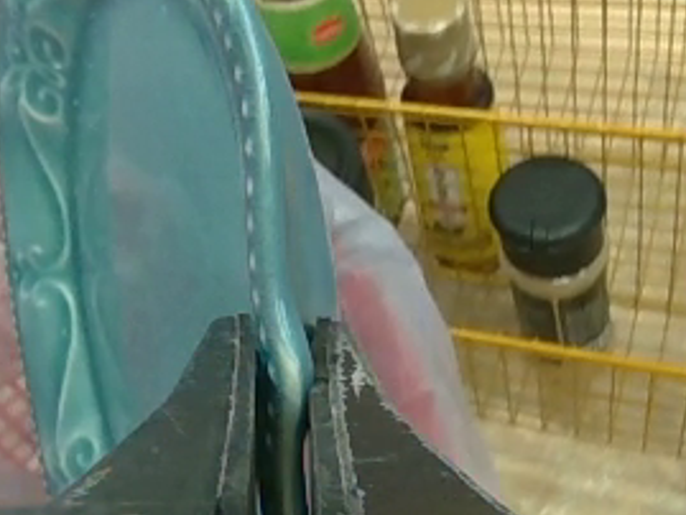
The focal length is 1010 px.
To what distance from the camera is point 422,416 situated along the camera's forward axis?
0.229 m

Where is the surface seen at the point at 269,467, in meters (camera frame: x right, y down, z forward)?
(-0.009, 0.024, 0.115)

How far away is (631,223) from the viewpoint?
0.506 meters

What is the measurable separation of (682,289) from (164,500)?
434 millimetres

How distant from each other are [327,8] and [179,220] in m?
0.198

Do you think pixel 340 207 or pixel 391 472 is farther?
pixel 340 207

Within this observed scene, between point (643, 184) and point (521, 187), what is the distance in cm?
17.8

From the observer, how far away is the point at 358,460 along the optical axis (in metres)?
0.092

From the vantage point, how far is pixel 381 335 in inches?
9.45

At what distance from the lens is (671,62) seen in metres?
0.557

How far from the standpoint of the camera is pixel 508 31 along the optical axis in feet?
1.956

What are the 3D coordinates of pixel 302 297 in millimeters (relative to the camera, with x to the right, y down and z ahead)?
(-5, 5, 129)

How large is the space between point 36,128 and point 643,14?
1.454 feet

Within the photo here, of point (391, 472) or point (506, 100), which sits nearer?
point (391, 472)

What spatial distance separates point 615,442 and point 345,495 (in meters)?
0.391

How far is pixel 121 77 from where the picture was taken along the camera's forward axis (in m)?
0.207

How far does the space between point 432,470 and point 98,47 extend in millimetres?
153

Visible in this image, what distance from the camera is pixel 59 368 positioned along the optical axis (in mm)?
255

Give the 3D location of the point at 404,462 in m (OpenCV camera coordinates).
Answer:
(0.005, 0.018, 0.092)

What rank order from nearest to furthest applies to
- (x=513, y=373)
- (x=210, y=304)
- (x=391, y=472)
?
1. (x=391, y=472)
2. (x=210, y=304)
3. (x=513, y=373)

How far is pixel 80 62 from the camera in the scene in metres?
0.221

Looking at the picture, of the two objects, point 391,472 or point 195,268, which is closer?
point 391,472

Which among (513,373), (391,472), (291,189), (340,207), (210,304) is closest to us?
(391,472)
